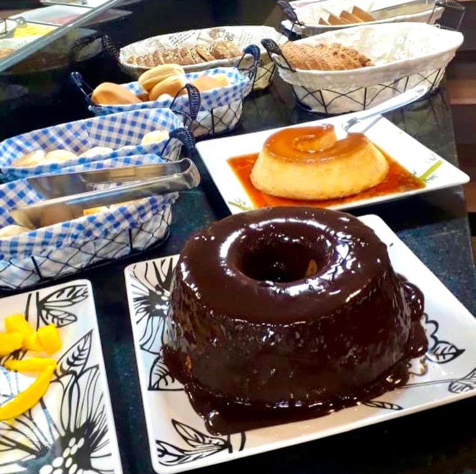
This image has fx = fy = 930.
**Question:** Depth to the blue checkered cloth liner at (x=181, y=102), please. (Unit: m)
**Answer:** 1.32 metres

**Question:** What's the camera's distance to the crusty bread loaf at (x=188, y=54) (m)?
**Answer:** 1.57 metres

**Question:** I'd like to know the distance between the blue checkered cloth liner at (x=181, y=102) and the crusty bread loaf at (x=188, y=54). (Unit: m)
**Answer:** 0.27 metres

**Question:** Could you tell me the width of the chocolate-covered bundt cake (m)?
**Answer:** 0.26 metres

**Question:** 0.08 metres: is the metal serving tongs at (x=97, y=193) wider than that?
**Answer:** nope

